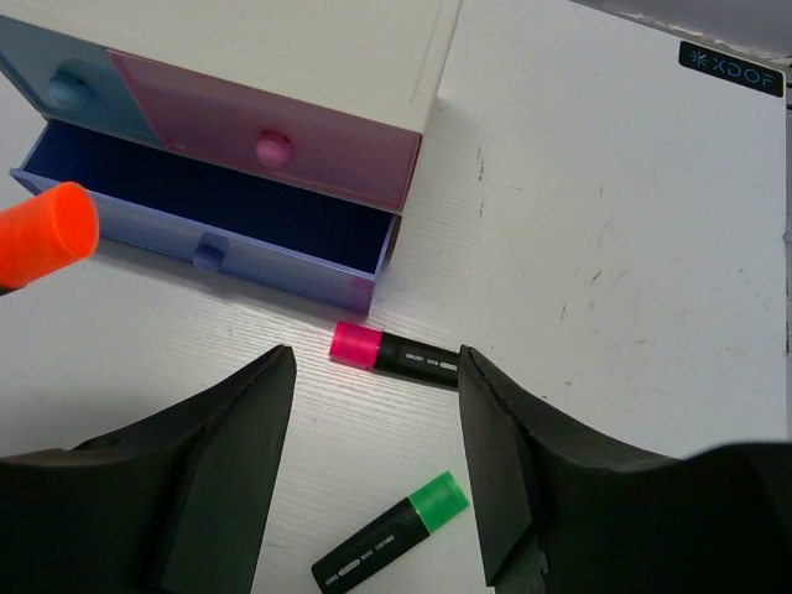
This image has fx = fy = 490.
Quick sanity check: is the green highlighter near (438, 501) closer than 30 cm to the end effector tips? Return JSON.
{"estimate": true}

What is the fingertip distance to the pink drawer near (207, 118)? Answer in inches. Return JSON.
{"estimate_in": 7.1}

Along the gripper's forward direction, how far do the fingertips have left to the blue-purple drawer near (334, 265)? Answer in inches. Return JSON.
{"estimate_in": 4.6}

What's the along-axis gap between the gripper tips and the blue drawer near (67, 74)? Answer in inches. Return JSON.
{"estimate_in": 6.6}

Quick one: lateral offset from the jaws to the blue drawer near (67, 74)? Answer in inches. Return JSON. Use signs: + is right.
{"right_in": -6.5}

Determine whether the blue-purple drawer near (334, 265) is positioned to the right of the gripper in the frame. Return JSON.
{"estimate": false}

